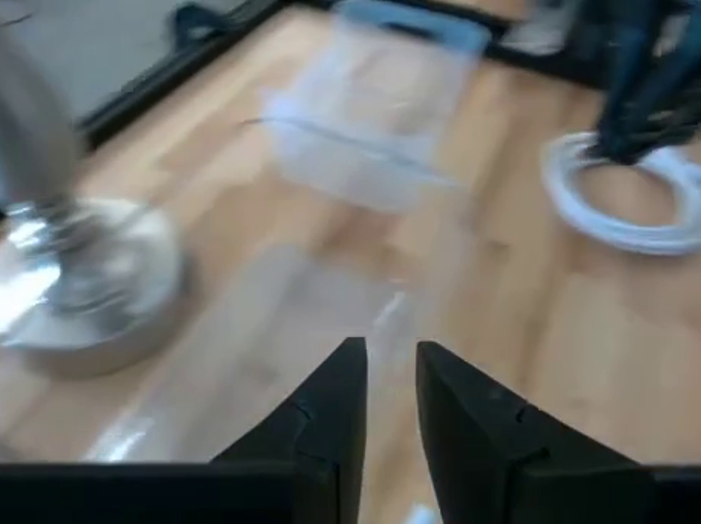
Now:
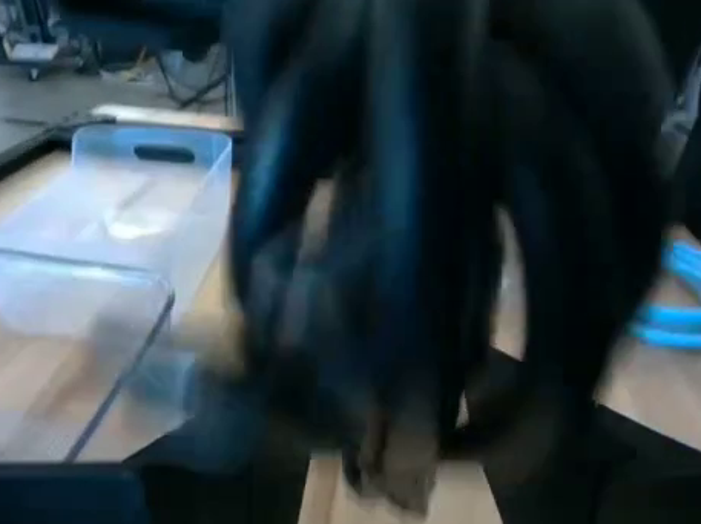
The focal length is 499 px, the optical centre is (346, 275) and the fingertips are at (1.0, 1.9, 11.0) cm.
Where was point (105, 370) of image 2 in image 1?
[360, 228]
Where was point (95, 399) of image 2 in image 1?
[365, 254]
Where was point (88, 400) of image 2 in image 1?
[357, 253]
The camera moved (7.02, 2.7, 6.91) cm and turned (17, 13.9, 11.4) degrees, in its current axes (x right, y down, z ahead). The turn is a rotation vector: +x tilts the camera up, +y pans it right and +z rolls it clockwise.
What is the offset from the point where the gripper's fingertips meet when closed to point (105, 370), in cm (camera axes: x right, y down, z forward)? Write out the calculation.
In image 1: (360, 228)
Lens distortion: small
With the camera's turn undone = (360, 228) rotated by (-17, -13.9, -11.4) degrees = (242, 389)
Parallax in x = 242 - 105 = 137 px
Pixels from centre = 242 - 346 = -104 px
Depth = (focal length * move right - pixels from centre * move ahead) / parallax = (499 * 7.02 - (-104) * 6.91) / 137 = (3502.98 - (-718.64)) / 137 = 4221.62 / 137 = 30.8 cm
Right of the camera = (x - centre x) * depth / focal length = (105 - 346) * 30.8 / 499 = -14.9 cm
Down from the camera = (y - centre y) * depth / focal length = (370 - 275) * 30.8 / 499 = 5.9 cm
Offset = (right, down, depth) - fingertips = (-14.9, 5.9, 30.8) - (1.0, 1.9, 11.0) = (-15.9, 4.0, 19.8) cm
Would closing now pinch that exact spot? no
